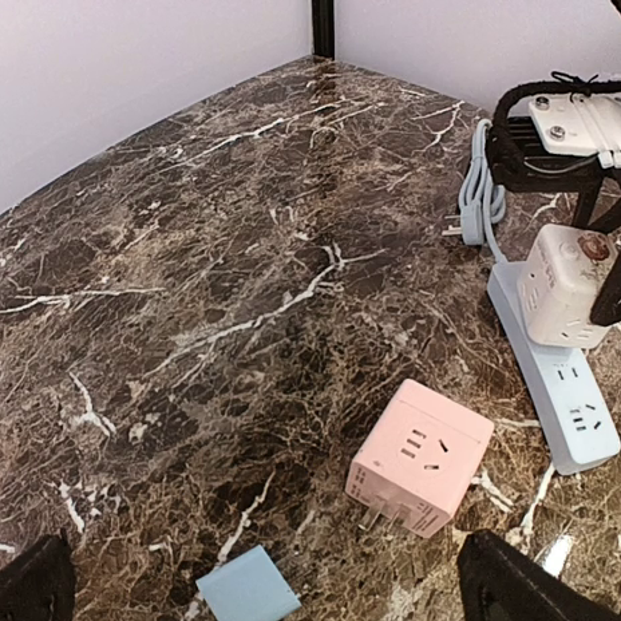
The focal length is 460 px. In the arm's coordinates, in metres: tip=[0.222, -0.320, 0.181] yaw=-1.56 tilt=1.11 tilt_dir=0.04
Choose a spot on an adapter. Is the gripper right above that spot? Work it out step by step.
Adapter: pixel (414, 467)
Going straight down, the gripper lands at: (290, 609)
Gap right in the image: about 0.065 m
Gap up in the image: about 0.062 m
Image right, in the arm's axes = (cos(yaw), sin(yaw)) = (cos(-1.56), sin(-1.56)) = (0.011, -1.000)
Image up, in the arm's axes = (-sin(yaw), cos(yaw)) = (1.000, 0.011)
Move = gap right * image right + gap up * image up = 0.065 * (0.011, -1.000) + 0.062 * (1.000, 0.011) = (0.063, -0.064) m
Goal = tip + move = (0.222, -0.320) + (0.063, -0.064) = (0.285, -0.384) m
Distance to move = sqrt(0.063^2 + (-0.064)^2) = 0.090 m
Lined up (within 0.02 m)? 0.090 >= 0.02, so no
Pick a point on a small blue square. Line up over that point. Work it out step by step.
Small blue square: pixel (248, 594)
Going straight down, the gripper lands at: (290, 609)
Gap right in the image: about -0.021 m
Gap up in the image: about 0.008 m
Image right, in the arm's axes = (cos(yaw), sin(yaw)) = (cos(-1.56), sin(-1.56)) = (0.011, -1.000)
Image up, in the arm's axes = (-sin(yaw), cos(yaw)) = (1.000, 0.011)
Move = gap right * image right + gap up * image up = -0.021 * (0.011, -1.000) + 0.008 * (1.000, 0.011) = (0.008, 0.021) m
Goal = tip + move = (0.222, -0.320) + (0.008, 0.021) = (0.230, -0.299) m
Distance to move = sqrt(0.008^2 + 0.021^2) = 0.022 m
Lined up before the move (within 0.02 m)? 0.022 >= 0.02, so no
